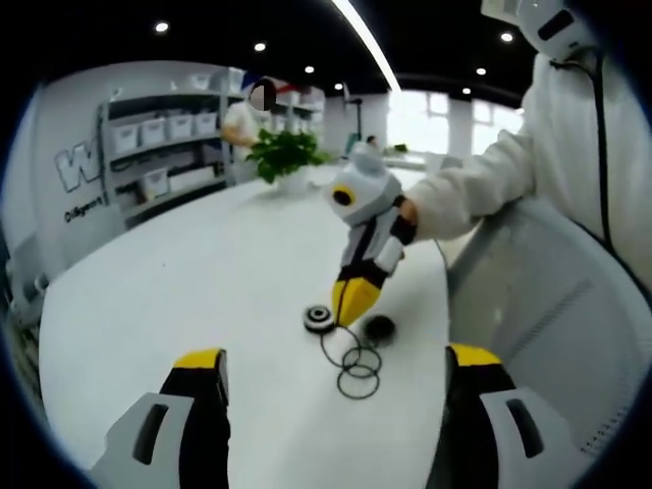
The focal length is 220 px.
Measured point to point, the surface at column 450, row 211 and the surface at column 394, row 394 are 0.246 m apart.
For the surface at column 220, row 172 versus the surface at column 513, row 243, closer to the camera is the surface at column 513, row 243.
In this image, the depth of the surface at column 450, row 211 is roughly 0.271 m.
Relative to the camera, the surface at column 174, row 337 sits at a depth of 0.231 m.
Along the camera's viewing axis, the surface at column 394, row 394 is 0.179 m out.
